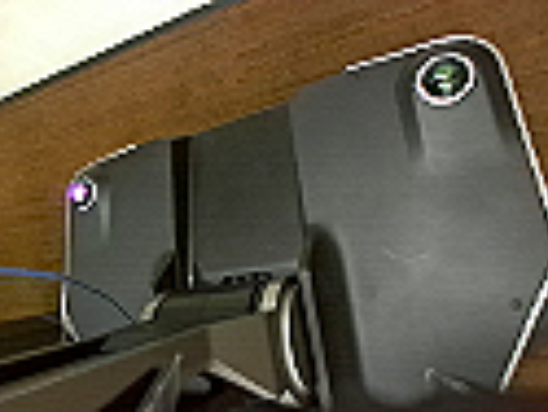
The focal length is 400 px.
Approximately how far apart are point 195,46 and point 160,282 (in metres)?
0.545

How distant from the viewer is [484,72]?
423 mm

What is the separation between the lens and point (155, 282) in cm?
53.4

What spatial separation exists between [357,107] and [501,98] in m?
0.142

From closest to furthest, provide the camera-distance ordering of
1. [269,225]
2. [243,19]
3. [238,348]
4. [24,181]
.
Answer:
[238,348]
[269,225]
[243,19]
[24,181]

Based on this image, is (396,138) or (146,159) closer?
(396,138)

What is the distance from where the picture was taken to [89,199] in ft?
2.038

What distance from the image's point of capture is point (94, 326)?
58.1 centimetres

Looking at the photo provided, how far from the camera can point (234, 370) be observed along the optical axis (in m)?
0.308

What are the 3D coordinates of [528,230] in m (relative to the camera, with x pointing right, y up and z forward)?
(0.235, -0.022, 0.389)

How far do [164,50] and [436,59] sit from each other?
650mm

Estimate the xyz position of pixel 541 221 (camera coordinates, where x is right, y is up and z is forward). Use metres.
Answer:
(0.244, -0.014, 0.386)

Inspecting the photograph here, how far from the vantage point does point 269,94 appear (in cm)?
68.9

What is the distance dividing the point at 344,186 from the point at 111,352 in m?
0.306

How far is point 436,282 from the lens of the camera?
1.338 ft

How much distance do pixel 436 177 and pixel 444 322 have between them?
145 mm

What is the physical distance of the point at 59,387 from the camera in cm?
16.5

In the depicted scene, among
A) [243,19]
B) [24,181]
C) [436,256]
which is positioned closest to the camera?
[436,256]

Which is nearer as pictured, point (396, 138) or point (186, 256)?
point (396, 138)

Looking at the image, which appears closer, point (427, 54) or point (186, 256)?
point (427, 54)

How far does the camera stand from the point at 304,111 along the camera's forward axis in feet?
1.630

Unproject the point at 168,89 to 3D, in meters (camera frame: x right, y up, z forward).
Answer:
(-0.234, 0.258, 0.860)

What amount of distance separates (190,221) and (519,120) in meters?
0.411
